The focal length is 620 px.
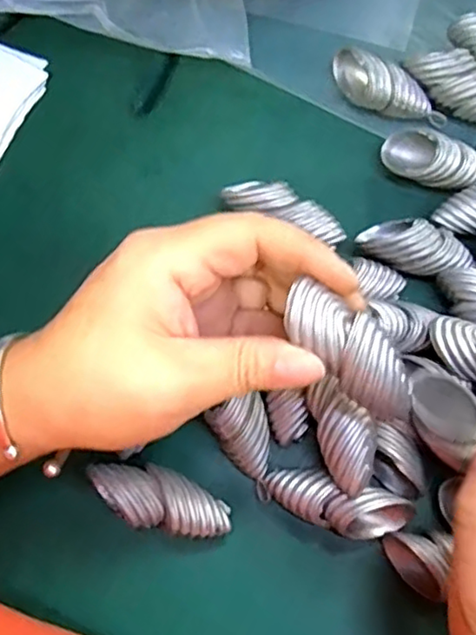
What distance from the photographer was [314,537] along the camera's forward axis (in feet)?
0.936

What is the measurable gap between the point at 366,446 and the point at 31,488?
15.8 centimetres

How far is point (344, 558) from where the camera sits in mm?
283

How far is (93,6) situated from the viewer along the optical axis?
34.1 centimetres

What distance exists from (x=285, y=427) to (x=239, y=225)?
11.6 cm

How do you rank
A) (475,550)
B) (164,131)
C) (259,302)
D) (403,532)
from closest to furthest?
(475,550), (259,302), (403,532), (164,131)

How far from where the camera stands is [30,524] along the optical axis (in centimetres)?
29.0

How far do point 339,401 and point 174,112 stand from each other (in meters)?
0.196

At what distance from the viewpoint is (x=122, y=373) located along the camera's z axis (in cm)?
20.2

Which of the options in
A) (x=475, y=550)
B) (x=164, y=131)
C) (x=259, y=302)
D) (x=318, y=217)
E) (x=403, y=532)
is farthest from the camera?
(x=164, y=131)

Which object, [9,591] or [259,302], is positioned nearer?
[259,302]

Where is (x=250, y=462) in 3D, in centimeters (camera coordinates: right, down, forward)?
(0.6, 6.6, 28.2)

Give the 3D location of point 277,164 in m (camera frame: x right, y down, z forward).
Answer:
(0.022, -0.085, 0.346)

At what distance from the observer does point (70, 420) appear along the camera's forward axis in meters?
0.206

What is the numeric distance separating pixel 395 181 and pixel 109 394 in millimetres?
213

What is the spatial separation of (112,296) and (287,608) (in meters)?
0.170

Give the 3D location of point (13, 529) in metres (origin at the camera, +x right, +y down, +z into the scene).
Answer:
(-0.105, 0.099, 0.291)

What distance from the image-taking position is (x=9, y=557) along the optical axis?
0.943 ft

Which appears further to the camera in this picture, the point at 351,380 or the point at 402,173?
the point at 402,173

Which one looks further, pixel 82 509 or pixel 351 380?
pixel 82 509

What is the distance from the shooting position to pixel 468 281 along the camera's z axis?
298 mm

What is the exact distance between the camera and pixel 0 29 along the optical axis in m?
0.376

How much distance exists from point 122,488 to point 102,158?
186 millimetres
